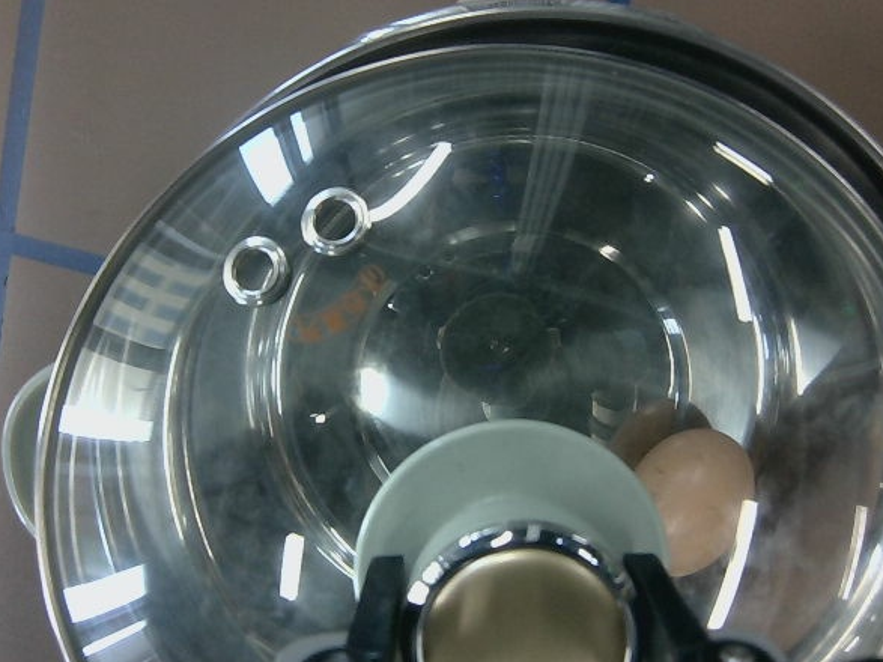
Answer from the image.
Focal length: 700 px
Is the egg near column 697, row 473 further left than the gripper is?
nope

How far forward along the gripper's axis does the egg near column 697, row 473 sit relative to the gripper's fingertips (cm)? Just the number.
9.3

